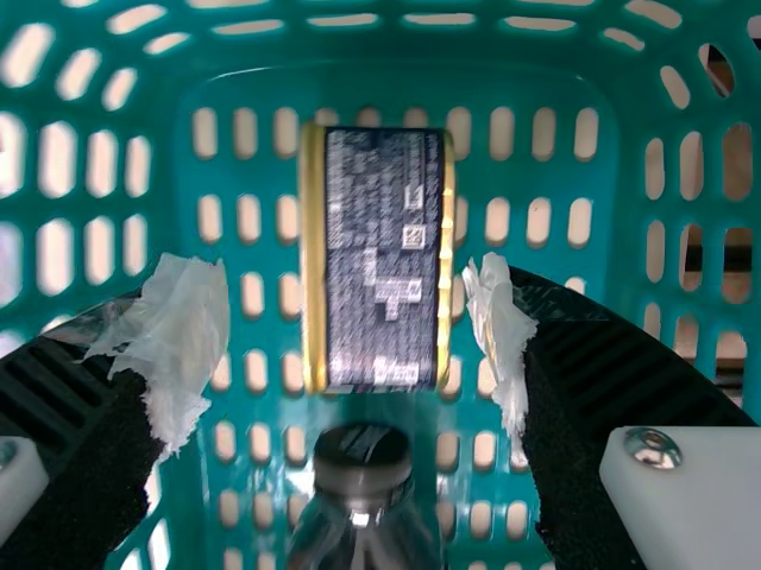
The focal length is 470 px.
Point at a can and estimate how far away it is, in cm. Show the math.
Location: (378, 263)
Opposite edges: (377, 128), (377, 388)
Span in pixels = 388 - 128 = 260 px
Real span: about 8.8 cm
Distance = focal length * real span / span in pixels = 470 * 8.8 / 260 = 15.9 cm
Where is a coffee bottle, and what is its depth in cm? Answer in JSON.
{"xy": [363, 512], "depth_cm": 17.3}
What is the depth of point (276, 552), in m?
0.239
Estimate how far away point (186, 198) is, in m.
0.205
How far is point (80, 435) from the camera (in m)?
0.074
